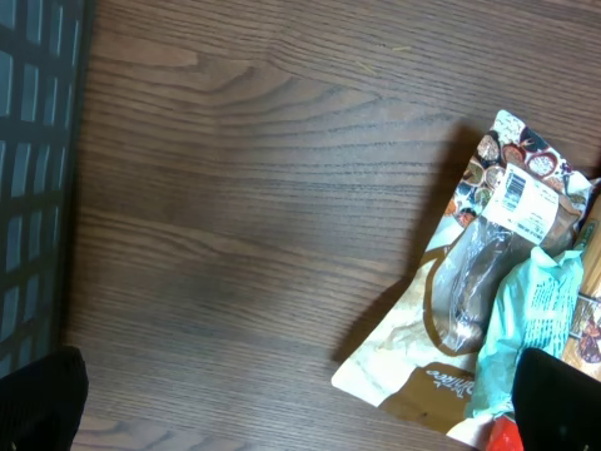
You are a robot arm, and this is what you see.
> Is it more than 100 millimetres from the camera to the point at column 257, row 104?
Yes
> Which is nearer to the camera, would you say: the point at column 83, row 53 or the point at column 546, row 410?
The point at column 546, row 410
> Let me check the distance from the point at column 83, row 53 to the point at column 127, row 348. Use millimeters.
About 215 millimetres
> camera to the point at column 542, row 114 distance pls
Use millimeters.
About 304 millimetres
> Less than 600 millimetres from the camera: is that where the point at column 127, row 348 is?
Yes
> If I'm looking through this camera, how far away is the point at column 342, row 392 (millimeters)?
About 323 millimetres
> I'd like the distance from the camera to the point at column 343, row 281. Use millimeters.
About 311 millimetres
